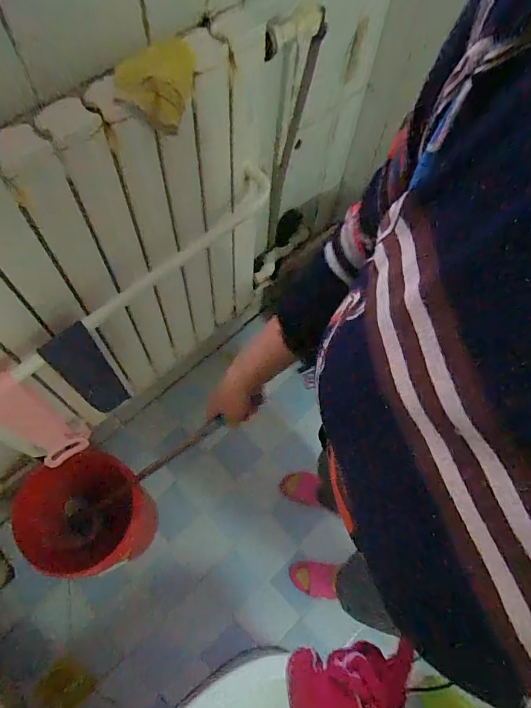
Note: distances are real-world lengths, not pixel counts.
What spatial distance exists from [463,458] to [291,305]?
1.489m

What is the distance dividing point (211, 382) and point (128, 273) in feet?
2.815

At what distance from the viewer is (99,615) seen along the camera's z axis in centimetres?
114.5

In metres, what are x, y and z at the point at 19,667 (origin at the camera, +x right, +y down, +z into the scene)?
(-0.687, 0.874, 0.945)

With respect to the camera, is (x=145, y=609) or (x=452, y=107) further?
(x=145, y=609)

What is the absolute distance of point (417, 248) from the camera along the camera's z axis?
231 millimetres

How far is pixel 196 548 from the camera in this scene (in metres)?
1.286

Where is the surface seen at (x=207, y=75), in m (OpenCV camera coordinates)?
(-0.096, -0.439, 0.715)

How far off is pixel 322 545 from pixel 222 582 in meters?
0.373

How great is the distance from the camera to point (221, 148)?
85.0cm

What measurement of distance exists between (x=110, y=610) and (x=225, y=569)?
0.403m

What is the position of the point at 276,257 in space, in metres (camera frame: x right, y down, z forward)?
(0.036, -0.326, 1.481)

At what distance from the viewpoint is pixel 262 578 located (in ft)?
4.113

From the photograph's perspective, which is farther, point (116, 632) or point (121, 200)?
point (116, 632)

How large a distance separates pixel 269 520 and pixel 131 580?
52.3cm

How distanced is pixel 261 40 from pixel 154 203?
0.318 metres

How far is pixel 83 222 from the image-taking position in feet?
2.163

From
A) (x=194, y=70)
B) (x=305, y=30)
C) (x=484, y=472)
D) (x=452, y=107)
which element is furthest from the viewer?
(x=305, y=30)

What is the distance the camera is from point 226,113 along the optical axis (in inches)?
31.66

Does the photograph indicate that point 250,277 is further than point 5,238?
Yes

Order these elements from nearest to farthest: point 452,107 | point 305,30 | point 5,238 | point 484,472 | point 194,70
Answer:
point 484,472 < point 452,107 < point 5,238 < point 194,70 < point 305,30

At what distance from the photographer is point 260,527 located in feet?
4.324

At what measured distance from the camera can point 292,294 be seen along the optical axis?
5.362ft
